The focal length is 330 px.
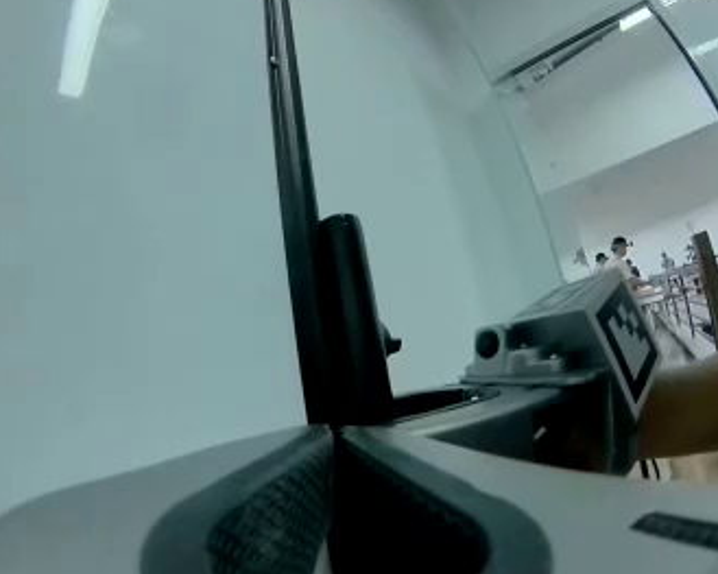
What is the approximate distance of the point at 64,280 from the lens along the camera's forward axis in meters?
0.29

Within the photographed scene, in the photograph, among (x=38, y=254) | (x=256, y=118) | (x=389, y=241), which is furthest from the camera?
(x=389, y=241)

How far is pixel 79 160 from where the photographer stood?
1.062 ft

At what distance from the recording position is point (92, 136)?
340mm

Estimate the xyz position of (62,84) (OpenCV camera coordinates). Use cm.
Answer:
(-42.1, -28.2, 30.7)

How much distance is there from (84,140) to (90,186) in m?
0.07

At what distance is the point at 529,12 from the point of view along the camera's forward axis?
4.689 ft

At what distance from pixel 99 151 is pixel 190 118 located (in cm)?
17.1

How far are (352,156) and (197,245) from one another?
0.50m

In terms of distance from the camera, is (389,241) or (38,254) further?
(389,241)

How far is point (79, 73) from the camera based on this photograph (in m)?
0.33

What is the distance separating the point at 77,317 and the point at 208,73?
493mm

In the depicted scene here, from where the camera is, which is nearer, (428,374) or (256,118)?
(256,118)

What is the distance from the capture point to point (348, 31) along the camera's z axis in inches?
38.29

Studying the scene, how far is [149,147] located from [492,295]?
45.80 inches

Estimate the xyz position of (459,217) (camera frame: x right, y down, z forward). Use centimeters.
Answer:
(37.3, -25.5, 117.0)

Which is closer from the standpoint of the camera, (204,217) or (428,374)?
(204,217)

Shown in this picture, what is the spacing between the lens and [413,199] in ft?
3.13

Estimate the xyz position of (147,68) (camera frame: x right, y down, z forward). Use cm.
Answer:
(-35.2, -36.2, 41.3)

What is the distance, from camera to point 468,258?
44.61 inches

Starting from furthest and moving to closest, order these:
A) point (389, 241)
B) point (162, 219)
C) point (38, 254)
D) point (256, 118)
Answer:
point (389, 241) → point (256, 118) → point (162, 219) → point (38, 254)

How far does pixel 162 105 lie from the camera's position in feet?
1.40

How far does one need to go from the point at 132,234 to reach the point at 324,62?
0.76 metres
